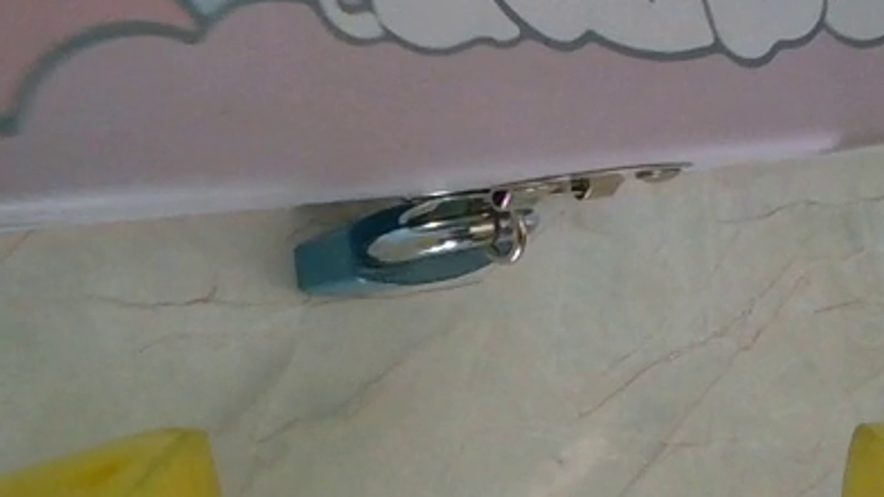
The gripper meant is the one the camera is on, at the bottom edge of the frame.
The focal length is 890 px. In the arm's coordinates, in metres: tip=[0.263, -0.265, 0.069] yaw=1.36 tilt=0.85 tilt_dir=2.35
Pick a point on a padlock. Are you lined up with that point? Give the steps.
Padlock: at (390, 250)
Going straight down, the gripper lands at: (347, 432)
Gap right in the image ≈ -0.005 m (as if seen from straight overhead; perspective puts the point's pixel right of the landing spot)
Gap up in the image ≈ 0.025 m
Image right, in the arm's axes = (cos(yaw), sin(yaw)) = (cos(1.36), sin(1.36)) = (0.209, 0.978)
Image up, in the arm's axes = (-sin(yaw), cos(yaw)) = (-0.978, 0.209)
Move = gap right × image right + gap up × image up = -0.005 × (0.209, 0.978) + 0.025 × (-0.978, 0.209) = (-0.025, 0.000) m
Target = tip + move = (0.263, -0.265) + (-0.025, 0.000) = (0.238, -0.265) m
Length of the move = √((-0.025)² + 0.000²) = 0.025 m
Lined up (within 0.02 m)? 0.025 ≥ 0.02, so no
